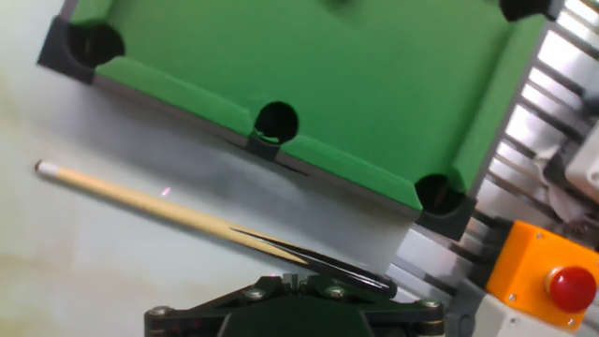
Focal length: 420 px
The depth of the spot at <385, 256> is 417mm.
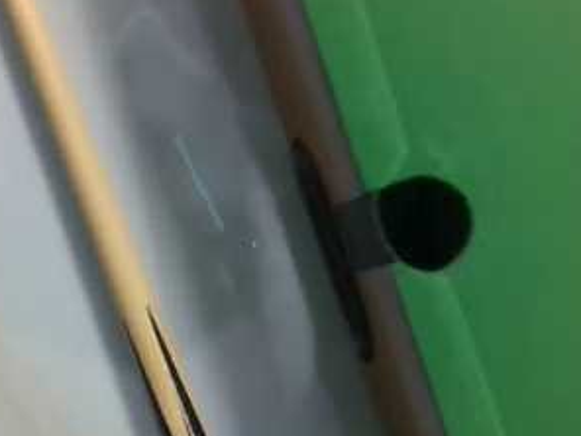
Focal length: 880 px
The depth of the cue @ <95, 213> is 347mm.
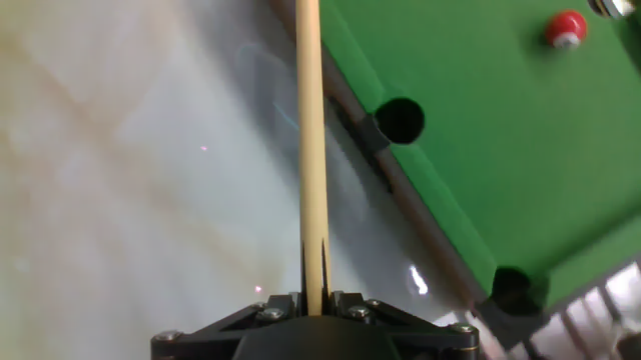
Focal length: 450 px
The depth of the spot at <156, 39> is 377mm.
